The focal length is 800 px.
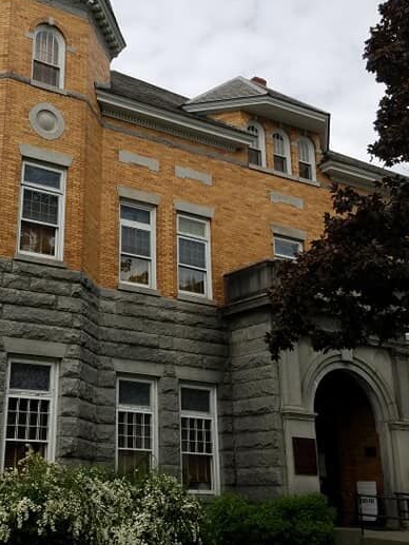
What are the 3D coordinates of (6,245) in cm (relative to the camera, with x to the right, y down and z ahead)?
(-416, -57, 1649)

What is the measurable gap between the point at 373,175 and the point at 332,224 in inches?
584

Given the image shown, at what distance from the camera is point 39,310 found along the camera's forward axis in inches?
648

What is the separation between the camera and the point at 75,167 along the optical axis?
59.0 ft

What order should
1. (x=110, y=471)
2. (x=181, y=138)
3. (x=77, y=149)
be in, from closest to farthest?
(x=110, y=471) → (x=77, y=149) → (x=181, y=138)

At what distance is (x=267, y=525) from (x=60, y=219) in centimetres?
773

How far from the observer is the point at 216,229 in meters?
21.4

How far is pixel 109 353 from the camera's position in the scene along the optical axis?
59.6 feet

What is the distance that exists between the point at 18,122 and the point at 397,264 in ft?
31.6

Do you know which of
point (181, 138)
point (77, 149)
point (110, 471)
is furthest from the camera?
point (181, 138)

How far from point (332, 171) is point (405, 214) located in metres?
13.4

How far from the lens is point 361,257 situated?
37.7ft

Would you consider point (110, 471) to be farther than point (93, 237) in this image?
No

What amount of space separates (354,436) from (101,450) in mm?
7626

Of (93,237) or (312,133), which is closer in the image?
(93,237)

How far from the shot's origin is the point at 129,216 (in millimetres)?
19895

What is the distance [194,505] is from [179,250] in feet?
24.7

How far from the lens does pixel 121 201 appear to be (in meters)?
19.8

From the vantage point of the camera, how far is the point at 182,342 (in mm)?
19567

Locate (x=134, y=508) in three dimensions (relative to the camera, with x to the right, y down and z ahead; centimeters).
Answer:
(-125, 417, 1427)

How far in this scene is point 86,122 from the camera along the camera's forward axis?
1856 cm

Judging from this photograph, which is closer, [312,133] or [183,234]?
[183,234]

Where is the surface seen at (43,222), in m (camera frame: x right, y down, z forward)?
(-3.55, -1.09, 17.31)
